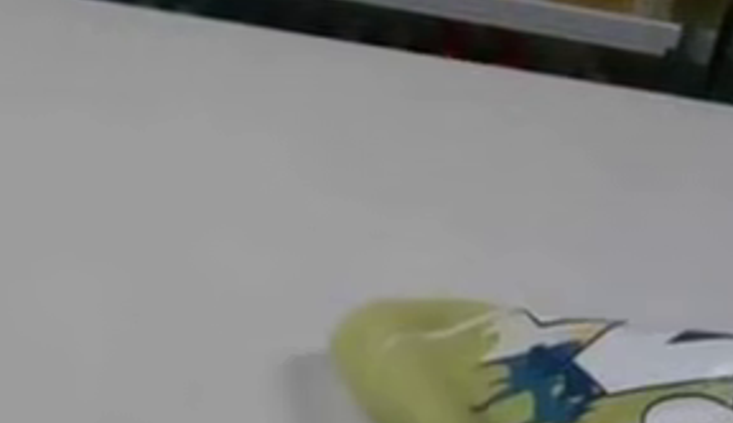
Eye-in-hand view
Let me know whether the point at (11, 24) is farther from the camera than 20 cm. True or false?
True.
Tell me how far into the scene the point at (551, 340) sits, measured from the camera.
25.8 cm.
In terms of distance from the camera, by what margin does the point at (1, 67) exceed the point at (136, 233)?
11.6 cm.
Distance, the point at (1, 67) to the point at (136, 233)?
17.1 cm.
